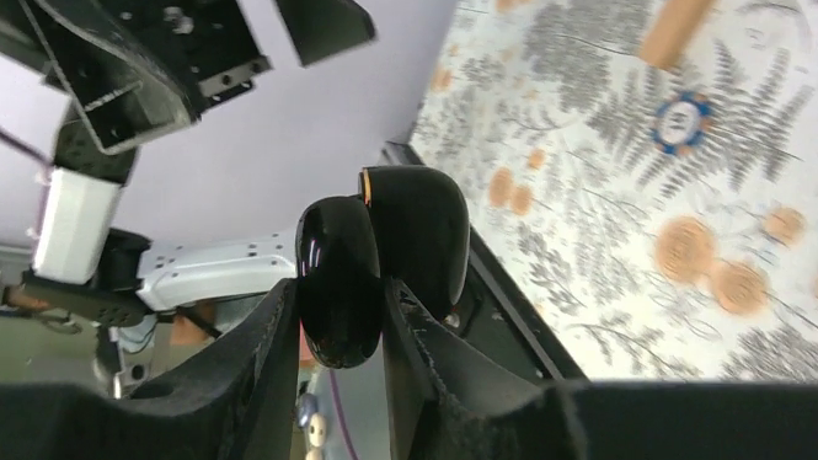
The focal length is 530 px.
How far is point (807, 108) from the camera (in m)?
0.267
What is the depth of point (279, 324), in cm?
10.4
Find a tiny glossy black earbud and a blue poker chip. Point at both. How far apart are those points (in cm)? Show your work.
Tiny glossy black earbud: at (337, 258), depth: about 12.9 cm
Blue poker chip: at (682, 123), depth: about 33.2 cm
Difference across the image: about 22.5 cm
Depth difference = 33.2 - 12.9 = 20.3 cm
Straight-line distance = sqrt(difference across the image^2 + depth difference^2) = sqrt(22.5^2 + 20.3^2) = 30.3 cm
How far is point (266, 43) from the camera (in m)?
0.755
